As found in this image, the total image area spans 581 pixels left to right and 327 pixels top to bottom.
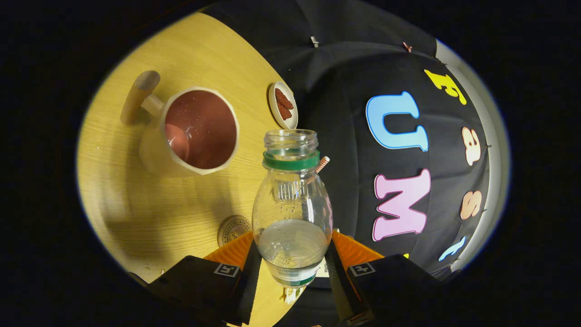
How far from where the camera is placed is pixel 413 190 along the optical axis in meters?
0.49

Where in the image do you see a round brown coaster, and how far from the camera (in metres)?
(233, 230), 0.222 metres

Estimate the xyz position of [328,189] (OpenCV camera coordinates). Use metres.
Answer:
(0.148, 0.098, 0.617)

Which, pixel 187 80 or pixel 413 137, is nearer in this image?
pixel 187 80

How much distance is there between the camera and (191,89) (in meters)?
0.08

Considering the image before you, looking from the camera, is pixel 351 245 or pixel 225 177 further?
pixel 225 177

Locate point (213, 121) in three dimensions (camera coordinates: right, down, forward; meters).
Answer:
(-0.084, -0.057, 0.132)

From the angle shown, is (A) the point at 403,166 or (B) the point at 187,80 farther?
(A) the point at 403,166

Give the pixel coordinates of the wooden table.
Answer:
[136,214]

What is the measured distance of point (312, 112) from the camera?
0.66 m

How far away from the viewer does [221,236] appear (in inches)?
7.58

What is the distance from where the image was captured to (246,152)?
0.32 metres

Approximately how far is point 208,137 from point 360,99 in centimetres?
68.5

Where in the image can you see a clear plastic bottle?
(291, 204)

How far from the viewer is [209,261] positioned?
0.219 feet

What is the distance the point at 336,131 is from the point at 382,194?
0.37 meters

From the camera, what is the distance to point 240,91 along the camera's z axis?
32.5 cm

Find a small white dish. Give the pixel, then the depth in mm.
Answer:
(283, 104), 513 mm

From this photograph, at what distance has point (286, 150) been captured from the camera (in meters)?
0.08

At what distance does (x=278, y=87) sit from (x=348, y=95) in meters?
0.34

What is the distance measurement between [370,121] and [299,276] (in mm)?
668

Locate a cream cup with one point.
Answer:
(191, 132)
